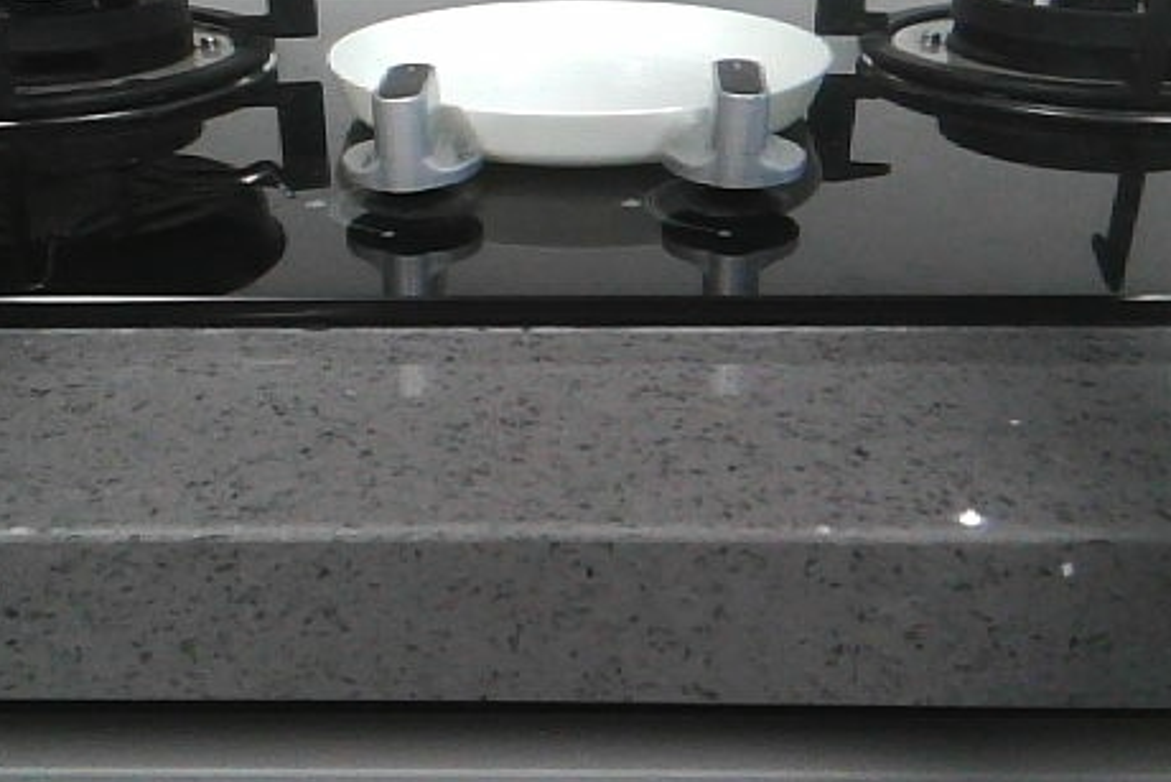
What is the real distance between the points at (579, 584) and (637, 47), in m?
0.35
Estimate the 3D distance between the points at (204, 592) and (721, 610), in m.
0.10
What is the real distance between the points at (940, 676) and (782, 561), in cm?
4.2
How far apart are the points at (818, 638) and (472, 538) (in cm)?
6.9
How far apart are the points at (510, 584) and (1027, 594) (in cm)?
9.7
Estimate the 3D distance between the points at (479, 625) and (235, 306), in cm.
11.6
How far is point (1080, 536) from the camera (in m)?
0.23
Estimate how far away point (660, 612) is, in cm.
23.7
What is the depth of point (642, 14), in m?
0.54
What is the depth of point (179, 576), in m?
0.24
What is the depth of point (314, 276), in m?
0.87
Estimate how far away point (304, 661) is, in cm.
24.3
